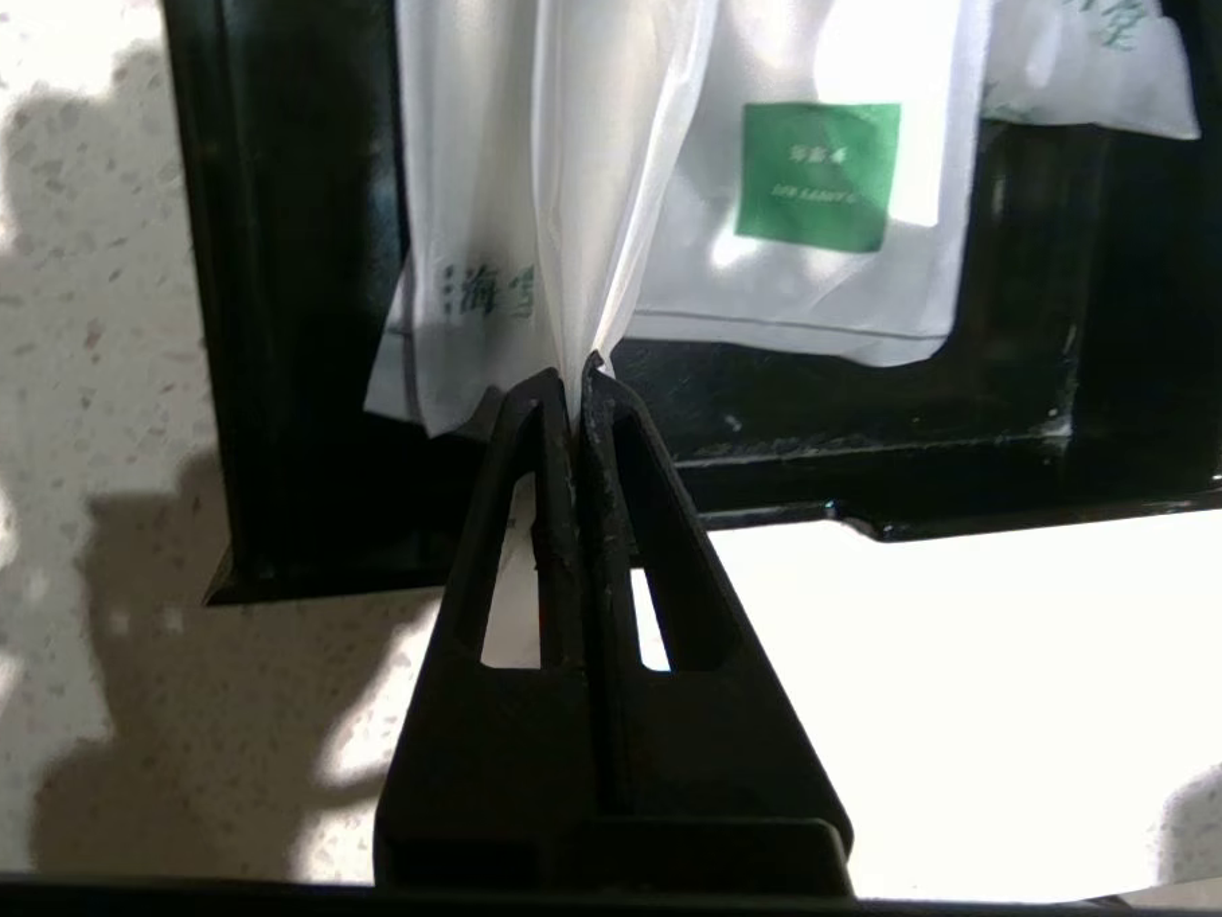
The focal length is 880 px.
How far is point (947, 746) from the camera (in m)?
0.25
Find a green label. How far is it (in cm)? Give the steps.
Pixel: (818, 175)
Opposite edges: (743, 169), (893, 180)
Apparent size = sqrt((893 - 743)^2 + (180 - 169)^2) = 150 px
Real size: about 2.9 cm
Depth = focal length * real size / apparent size = 880 * 2.9 / 150 = 17.0 cm
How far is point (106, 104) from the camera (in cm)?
18.3
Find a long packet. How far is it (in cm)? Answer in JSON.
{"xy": [562, 149], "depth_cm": 14.4}
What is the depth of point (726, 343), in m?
0.20
